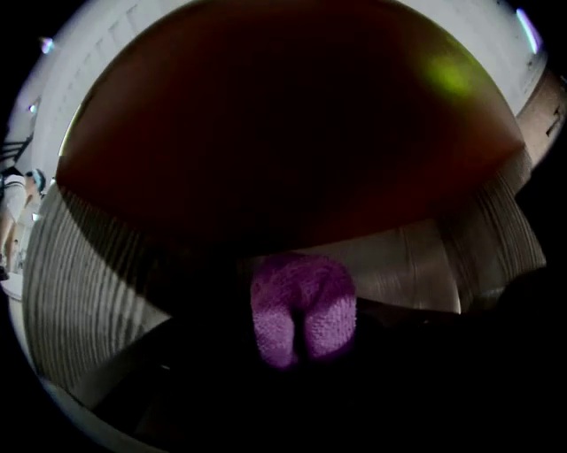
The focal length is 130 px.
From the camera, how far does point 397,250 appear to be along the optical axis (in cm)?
11.9

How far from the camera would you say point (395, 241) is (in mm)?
124

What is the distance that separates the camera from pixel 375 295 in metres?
0.106
